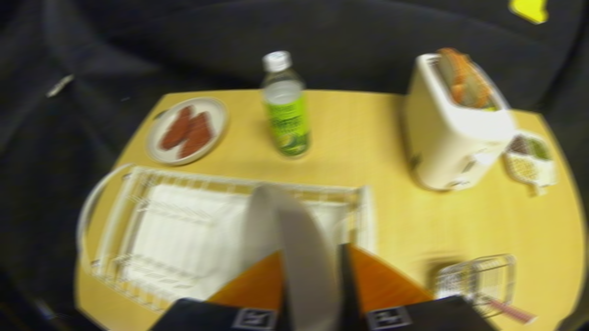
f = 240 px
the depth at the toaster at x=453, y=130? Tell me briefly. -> 9.5 inches or so.
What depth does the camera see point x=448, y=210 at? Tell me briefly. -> Maybe 13.0 inches.
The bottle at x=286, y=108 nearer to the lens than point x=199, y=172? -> yes
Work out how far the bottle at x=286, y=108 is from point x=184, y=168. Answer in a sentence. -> It comes to 10.1 inches.
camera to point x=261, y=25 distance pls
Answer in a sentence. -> Its depth is about 17.4 inches.
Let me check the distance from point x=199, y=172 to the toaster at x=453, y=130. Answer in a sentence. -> The distance is about 16.7 inches.
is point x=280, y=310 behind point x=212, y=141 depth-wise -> no
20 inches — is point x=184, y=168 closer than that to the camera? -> yes
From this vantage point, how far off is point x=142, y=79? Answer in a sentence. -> I'd say 23.2 inches.
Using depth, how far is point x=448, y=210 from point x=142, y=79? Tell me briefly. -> About 34.0 inches.
